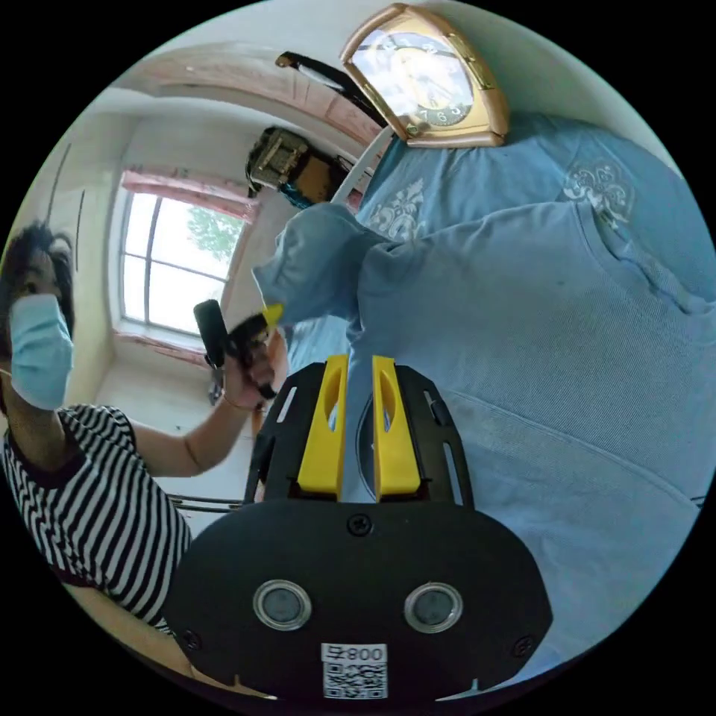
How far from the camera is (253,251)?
252.8cm

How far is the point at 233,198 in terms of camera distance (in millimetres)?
1832

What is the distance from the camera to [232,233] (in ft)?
7.62

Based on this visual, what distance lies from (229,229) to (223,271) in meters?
0.70

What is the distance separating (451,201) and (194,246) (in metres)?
3.60

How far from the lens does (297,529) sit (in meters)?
0.04

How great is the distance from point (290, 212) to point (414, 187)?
251.5 cm

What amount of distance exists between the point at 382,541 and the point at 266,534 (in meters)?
0.03

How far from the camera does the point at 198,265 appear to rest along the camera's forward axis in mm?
2513

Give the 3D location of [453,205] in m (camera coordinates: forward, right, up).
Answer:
(0.345, 0.197, 0.334)

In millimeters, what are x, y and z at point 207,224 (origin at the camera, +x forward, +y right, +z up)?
(2102, -2155, 1962)

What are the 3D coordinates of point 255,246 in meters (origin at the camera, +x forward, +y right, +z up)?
(2.475, -1.474, 1.640)

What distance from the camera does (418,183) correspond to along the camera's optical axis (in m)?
0.44

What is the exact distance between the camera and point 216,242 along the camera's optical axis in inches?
92.83

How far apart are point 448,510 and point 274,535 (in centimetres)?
4.7

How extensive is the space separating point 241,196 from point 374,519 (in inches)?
120.60

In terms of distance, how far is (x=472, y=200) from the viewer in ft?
1.01

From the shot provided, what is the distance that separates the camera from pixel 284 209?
2.17 meters
